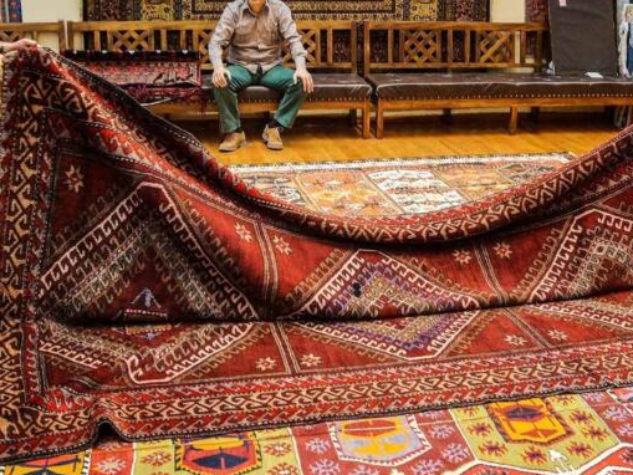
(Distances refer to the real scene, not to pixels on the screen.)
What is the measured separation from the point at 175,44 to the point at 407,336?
461cm

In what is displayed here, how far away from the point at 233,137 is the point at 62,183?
11.7 ft

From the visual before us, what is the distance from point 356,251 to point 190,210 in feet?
2.04

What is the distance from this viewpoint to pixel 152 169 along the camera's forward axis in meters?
3.35

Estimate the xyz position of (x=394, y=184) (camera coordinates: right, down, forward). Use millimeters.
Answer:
(448, -302, 5808)

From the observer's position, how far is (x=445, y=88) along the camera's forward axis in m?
7.12

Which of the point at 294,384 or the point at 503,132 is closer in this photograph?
the point at 294,384

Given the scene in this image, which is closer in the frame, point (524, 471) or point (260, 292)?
point (524, 471)

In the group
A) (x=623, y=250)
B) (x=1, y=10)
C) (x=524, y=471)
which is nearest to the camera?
(x=524, y=471)

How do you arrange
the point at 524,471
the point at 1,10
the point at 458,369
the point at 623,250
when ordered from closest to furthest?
the point at 524,471 → the point at 458,369 → the point at 623,250 → the point at 1,10

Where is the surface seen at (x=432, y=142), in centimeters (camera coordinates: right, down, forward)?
(81, -67, 712)

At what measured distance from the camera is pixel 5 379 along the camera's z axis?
2932 mm

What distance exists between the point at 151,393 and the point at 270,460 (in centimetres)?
46

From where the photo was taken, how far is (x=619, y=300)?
3638 mm

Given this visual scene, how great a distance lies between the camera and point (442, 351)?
10.7 ft

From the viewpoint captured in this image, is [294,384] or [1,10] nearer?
[294,384]

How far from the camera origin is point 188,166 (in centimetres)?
354

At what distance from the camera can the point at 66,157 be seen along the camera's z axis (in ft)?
10.7

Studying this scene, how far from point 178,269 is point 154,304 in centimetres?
13

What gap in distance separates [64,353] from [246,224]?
748 millimetres

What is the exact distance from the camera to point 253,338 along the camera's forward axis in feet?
10.9

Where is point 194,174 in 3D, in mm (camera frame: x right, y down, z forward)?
(-411, -215, 3537)

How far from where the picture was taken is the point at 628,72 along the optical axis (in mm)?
7607
